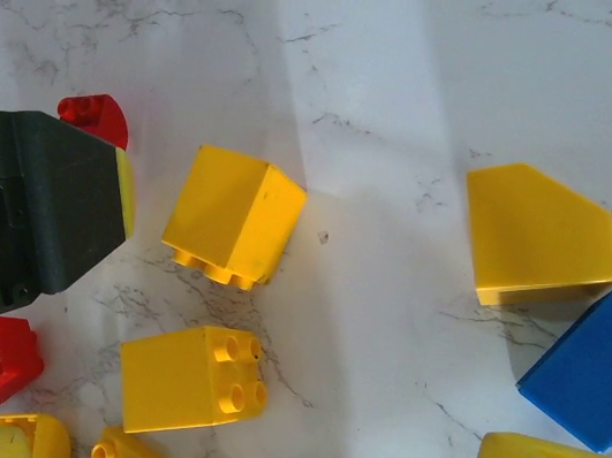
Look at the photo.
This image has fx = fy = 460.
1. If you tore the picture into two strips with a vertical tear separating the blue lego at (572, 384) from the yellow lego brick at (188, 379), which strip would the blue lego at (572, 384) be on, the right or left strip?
right
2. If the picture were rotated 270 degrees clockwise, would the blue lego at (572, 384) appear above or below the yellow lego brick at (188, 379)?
above
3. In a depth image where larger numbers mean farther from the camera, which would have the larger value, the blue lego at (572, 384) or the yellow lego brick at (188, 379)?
the yellow lego brick
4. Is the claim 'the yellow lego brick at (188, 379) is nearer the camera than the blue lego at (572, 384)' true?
no
